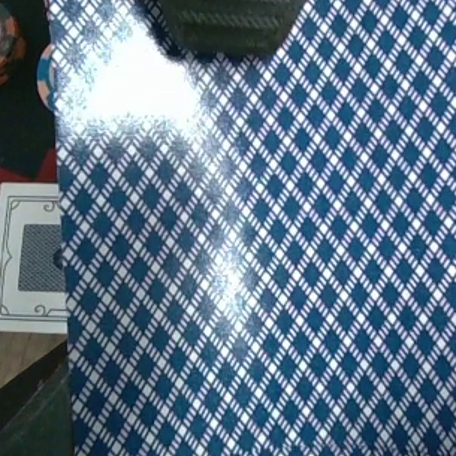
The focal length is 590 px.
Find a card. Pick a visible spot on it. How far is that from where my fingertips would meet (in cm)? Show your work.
Where the fingertips would meet: at (304, 357), depth: about 9.5 cm
Card: at (23, 299), depth: about 25.1 cm
Ahead = object depth - fingertip depth = 25.1 - 9.5 = 15.6 cm
Right of the fingertips: about -12.0 cm
Down from the fingertips: about 3.2 cm
Distance = sqrt(ahead^2 + right^2 + down^2) = sqrt(15.6^2 + (-12.0)^2 + 3.2^2) = 19.9 cm
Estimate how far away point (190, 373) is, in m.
0.072
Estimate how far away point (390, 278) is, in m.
0.073
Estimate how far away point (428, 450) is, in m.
0.071
